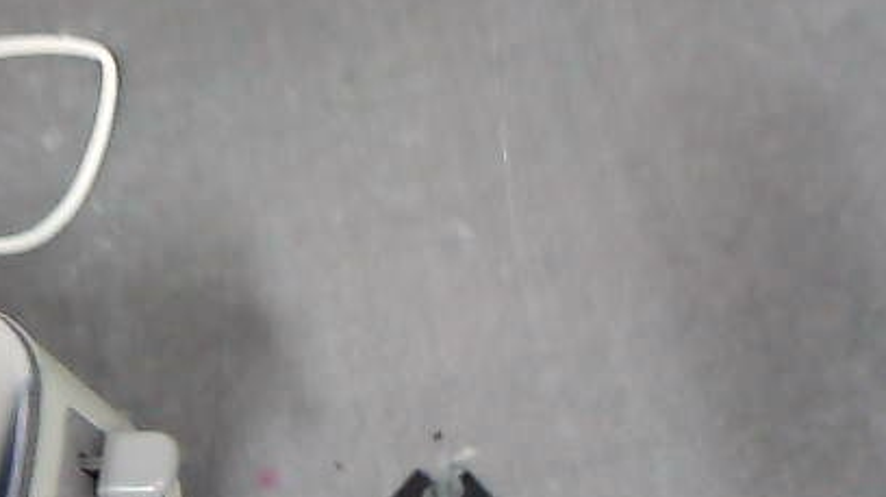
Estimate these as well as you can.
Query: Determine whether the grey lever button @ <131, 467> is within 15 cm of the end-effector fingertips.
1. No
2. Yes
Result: 1
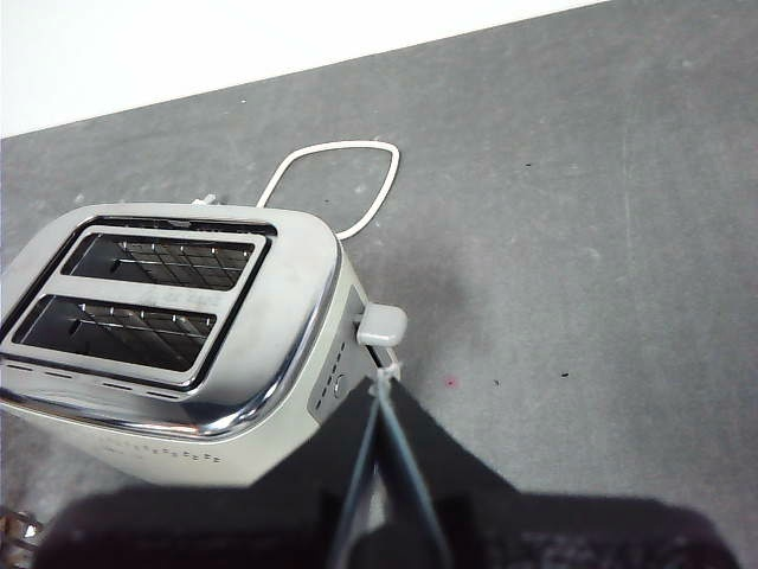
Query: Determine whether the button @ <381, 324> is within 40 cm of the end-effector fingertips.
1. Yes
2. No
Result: 1
